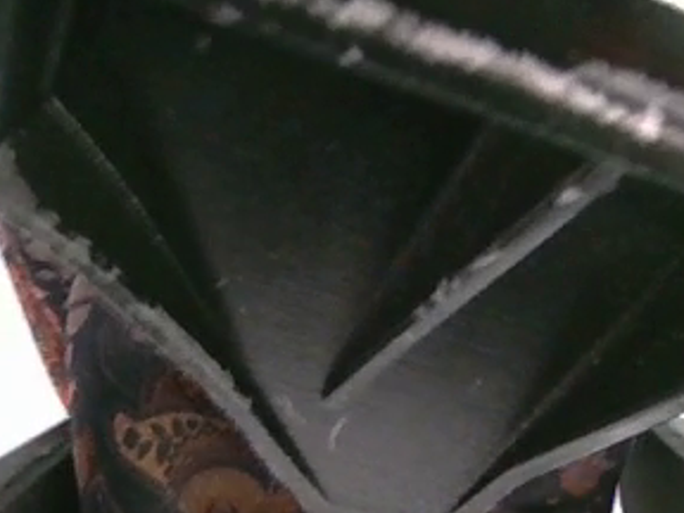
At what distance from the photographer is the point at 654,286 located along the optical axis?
6.2 centimetres

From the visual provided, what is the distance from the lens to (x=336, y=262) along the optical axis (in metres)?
0.065

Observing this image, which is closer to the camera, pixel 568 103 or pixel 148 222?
pixel 568 103

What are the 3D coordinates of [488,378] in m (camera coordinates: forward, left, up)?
(0.072, -0.011, -0.009)

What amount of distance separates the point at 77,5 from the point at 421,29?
0.071 feet

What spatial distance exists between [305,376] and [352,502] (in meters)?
0.019

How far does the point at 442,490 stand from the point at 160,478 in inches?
1.43

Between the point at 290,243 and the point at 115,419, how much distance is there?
1.94 inches

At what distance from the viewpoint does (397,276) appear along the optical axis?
0.210 ft

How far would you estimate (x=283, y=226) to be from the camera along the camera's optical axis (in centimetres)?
6.3

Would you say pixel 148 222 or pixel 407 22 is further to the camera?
pixel 148 222

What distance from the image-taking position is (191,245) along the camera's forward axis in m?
0.065

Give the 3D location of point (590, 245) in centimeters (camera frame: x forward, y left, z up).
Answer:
(6.0, -1.6, 0.1)

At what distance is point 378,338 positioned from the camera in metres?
0.069

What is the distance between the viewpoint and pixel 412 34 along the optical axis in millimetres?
42

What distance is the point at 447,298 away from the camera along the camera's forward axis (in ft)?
0.206

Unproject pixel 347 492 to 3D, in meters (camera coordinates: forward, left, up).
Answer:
(0.086, -0.001, -0.022)

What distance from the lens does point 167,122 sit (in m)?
0.059

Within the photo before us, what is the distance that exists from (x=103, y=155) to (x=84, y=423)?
0.052m

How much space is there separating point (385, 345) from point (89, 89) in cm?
2.7
